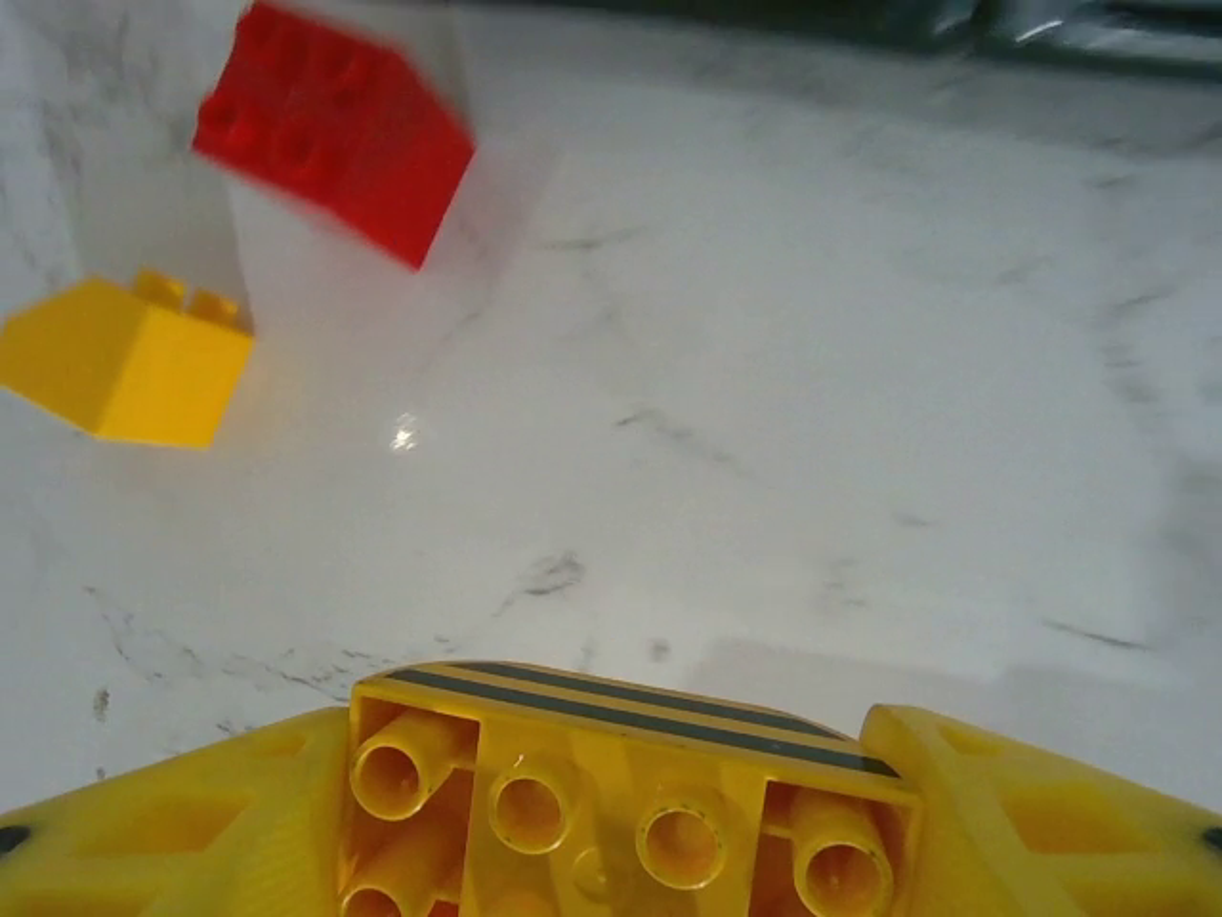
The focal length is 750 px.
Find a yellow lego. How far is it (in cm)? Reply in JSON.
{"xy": [138, 363], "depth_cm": 14.6}
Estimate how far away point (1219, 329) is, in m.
0.138
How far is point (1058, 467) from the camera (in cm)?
14.2
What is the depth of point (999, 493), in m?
0.144
